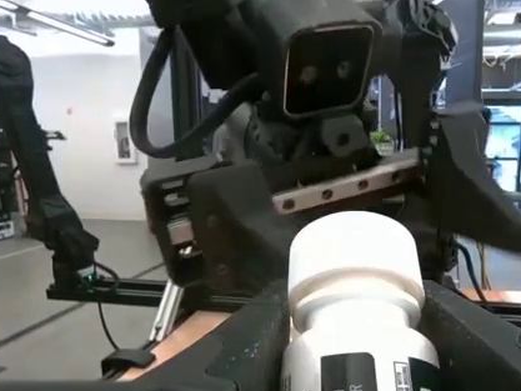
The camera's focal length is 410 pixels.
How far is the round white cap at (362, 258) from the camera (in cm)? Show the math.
Real span: about 2.9 cm
Opposite edges: (290, 259), (417, 258)
Apparent span = sqrt((417 - 290)^2 + (259 - 258)^2) = 127 px
Distance = focal length * real span / apparent span = 410 * 2.9 / 127 = 9.4 cm
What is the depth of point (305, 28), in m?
0.171
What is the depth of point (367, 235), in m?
0.090
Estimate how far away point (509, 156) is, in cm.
484.6
